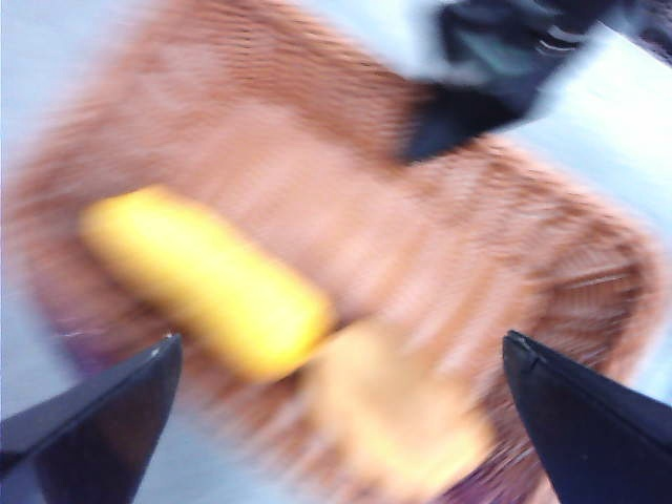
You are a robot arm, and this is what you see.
What's the camera depth reading for pixel (x=601, y=449)? Answer in mm. Roughly is fine. Digits only. 79
How far is pixel (x=506, y=190) from me, looking through this camera? Answer in mm. Roughly is fine. Digits only. 280
From this vantage point, how far off is pixel (x=92, y=454)? Answer in mm. Roughly is fine. Digits only. 83
At what distance from the camera does pixel (x=70, y=417) appear? Answer in mm. Roughly is fine. Digits only. 82
Depth to pixel (x=620, y=193), please. Answer in mm. Roughly is fine. Digits only. 381
